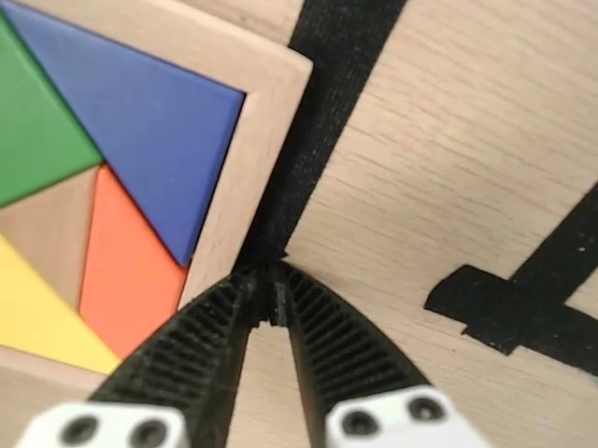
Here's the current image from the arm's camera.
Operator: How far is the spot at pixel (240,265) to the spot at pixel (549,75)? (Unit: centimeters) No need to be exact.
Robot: 9 cm
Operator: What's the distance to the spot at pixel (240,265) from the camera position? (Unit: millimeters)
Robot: 121 mm
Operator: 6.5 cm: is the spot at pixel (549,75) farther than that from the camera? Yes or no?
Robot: yes
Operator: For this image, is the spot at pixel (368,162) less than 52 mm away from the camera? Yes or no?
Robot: no
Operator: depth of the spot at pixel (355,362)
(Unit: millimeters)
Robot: 86 mm
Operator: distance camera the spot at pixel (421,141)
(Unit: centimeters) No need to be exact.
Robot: 10 cm
